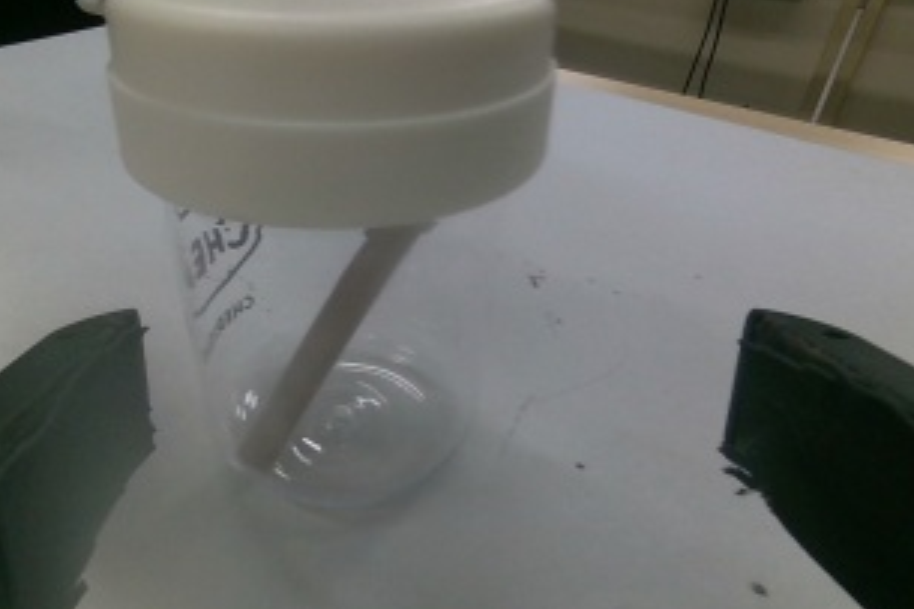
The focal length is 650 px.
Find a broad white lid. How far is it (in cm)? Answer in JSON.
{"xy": [334, 106], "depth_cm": 9.0}
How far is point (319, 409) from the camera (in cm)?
19.3
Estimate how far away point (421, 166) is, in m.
0.10
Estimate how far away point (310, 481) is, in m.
0.17
